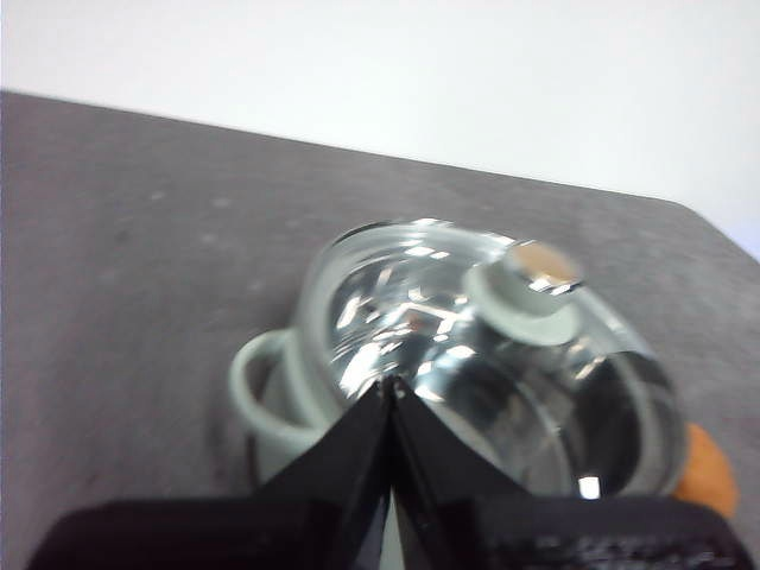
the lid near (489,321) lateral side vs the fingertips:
right
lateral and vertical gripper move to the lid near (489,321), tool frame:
right: 0.054 m, then down: 0.048 m
